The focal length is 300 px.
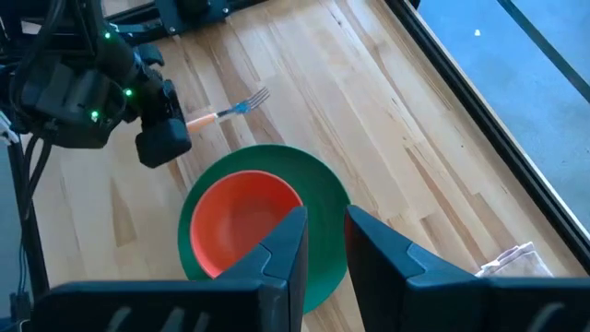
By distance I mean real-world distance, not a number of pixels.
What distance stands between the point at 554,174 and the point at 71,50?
1828mm

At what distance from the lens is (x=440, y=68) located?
0.560 m

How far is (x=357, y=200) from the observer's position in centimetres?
48.1

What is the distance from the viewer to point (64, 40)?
25.6 cm

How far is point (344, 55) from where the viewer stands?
57.6cm

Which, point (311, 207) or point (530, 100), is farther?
point (530, 100)

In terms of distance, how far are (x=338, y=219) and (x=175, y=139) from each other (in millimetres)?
252

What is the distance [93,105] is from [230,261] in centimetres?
25.8

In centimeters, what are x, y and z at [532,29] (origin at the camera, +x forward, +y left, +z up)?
(171.6, -134.1, 79.7)

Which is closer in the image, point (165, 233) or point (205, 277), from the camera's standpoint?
point (205, 277)

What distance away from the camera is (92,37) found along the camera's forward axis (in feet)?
0.854

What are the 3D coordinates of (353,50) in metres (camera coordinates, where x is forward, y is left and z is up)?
(0.580, -0.103, 0.228)

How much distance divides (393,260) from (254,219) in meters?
0.399

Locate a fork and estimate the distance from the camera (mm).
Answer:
[226, 111], 530 mm

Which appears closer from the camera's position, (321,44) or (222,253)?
(222,253)

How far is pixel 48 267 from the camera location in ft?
1.446

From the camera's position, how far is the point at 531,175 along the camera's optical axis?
48.3 cm

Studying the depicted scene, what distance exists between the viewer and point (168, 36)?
0.589 metres
